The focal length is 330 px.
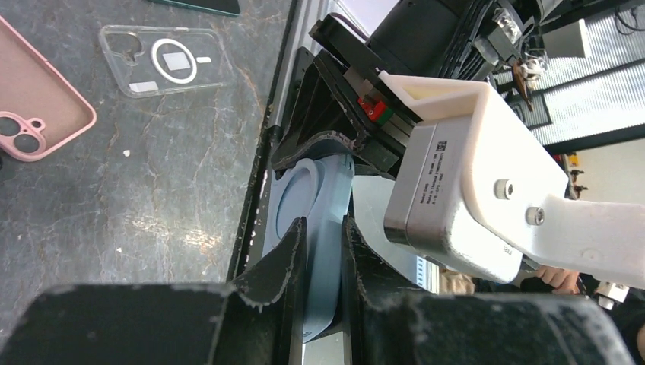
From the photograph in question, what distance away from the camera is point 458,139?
0.289ft

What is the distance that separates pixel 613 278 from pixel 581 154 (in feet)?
14.025

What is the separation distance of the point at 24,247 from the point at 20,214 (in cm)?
2.7

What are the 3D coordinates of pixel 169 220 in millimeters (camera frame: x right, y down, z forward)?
(-173, 41, 358)

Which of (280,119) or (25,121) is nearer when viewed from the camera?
(25,121)

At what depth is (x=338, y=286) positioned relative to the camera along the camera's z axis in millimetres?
133

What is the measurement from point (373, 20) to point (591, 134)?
383.9 centimetres

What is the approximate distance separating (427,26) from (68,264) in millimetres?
335

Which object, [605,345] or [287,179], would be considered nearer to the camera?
[605,345]

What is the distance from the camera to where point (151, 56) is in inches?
14.73

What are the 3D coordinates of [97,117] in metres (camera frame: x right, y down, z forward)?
(-0.228, -0.065, 0.323)

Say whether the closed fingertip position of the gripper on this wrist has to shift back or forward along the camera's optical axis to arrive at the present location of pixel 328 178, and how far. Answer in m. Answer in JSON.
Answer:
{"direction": "forward", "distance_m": 0.020}

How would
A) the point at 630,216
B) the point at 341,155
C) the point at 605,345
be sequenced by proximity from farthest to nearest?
the point at 341,155 → the point at 630,216 → the point at 605,345

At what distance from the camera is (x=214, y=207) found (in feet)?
1.321

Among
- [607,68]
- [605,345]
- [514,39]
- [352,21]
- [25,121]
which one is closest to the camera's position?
[605,345]

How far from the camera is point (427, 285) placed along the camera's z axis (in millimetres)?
787

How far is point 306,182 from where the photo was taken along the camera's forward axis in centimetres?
18.7

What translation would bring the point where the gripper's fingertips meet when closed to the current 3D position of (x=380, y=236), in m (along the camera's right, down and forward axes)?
(0.110, 0.089, 0.522)

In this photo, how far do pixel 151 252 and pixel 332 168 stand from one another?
0.855 ft

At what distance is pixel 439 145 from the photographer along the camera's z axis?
0.303ft

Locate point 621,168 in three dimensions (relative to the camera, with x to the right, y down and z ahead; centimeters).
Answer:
(278.6, -14.1, 308.0)

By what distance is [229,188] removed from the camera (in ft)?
1.388

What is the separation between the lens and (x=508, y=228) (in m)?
0.089

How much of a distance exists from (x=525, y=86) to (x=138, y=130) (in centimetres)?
355.9

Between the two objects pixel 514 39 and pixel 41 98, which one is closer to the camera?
pixel 514 39

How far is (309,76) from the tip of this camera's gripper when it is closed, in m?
0.103

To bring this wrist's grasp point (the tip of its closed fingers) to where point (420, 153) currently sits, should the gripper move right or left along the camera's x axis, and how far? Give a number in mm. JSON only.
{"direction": "right", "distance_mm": 29}
